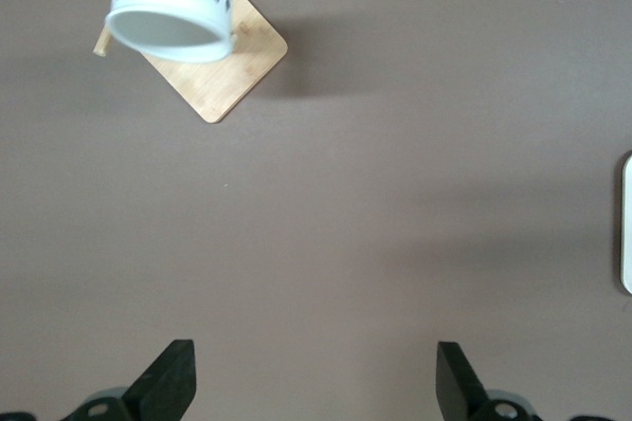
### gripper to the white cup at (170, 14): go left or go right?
left

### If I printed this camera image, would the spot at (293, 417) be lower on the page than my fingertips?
yes

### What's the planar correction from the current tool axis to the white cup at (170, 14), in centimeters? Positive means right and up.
-11.0, 18.7

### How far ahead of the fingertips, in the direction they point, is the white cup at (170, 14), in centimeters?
13.8

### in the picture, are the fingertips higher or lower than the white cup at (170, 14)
lower

